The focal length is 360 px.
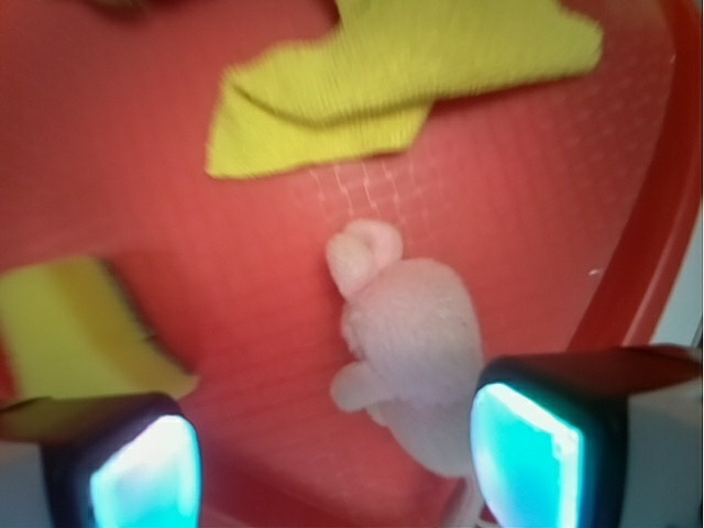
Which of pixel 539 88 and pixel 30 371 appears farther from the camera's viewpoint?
pixel 539 88

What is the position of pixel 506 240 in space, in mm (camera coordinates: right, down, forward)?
(62, -10, 129)

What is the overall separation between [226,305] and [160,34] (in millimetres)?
100

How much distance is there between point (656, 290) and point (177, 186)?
0.168 metres

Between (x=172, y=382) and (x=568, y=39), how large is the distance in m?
0.178

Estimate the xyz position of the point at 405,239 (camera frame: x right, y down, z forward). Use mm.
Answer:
(25, -11, 128)

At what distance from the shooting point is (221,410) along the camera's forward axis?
130mm

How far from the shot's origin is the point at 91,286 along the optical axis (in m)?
0.111

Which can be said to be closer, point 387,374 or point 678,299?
point 387,374

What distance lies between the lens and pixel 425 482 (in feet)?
0.437

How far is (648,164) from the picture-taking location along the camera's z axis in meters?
0.129

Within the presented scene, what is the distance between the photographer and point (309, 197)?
0.127 meters

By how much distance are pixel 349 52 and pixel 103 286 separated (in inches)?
4.28

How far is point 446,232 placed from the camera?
0.128 m

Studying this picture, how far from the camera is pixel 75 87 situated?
12.5 cm

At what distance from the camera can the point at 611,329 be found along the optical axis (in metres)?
0.120

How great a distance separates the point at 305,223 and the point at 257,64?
55 millimetres

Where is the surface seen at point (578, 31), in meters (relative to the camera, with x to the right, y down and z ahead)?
(0.086, -0.084, 0.117)

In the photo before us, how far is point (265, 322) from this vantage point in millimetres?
129

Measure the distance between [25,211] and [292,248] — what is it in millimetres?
101
